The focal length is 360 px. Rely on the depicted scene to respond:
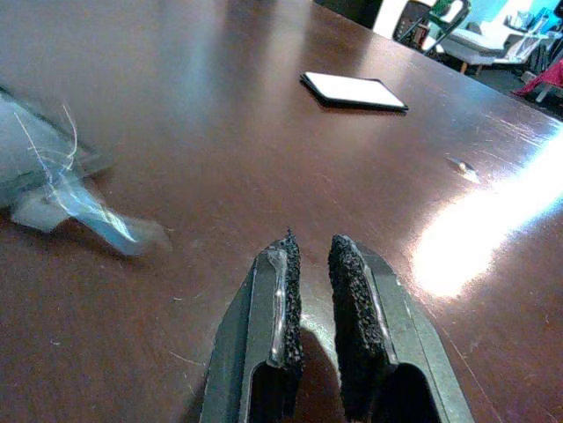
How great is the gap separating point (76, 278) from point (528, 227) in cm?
24.6

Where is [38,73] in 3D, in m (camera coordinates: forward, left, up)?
(0.215, 0.149, 0.081)

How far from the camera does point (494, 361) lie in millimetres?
134

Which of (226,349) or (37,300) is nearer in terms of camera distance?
(226,349)

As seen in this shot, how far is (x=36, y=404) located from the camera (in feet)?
0.294

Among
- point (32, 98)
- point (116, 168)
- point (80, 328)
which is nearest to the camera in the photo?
point (80, 328)

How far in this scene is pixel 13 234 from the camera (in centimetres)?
12.4

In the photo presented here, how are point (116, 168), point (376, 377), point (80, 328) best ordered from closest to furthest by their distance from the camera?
point (376, 377) → point (80, 328) → point (116, 168)

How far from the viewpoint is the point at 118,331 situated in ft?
0.355

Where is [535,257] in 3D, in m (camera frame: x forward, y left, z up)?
(0.197, -0.141, -0.028)

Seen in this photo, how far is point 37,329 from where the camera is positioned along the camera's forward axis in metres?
0.103

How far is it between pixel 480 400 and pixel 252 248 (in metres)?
0.097

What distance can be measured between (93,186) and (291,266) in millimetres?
106

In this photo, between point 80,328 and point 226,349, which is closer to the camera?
point 226,349

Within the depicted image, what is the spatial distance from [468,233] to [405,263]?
2.33 inches

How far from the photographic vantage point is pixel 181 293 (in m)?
0.123

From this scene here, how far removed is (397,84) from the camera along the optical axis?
0.403 meters

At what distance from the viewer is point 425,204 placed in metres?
0.212

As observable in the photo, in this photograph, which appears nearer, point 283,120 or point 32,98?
point 32,98

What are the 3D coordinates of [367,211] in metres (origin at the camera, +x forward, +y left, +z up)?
(0.190, -0.045, -0.003)

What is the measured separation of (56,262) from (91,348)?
36 mm

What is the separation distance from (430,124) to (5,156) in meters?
0.312

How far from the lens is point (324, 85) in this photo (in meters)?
0.322
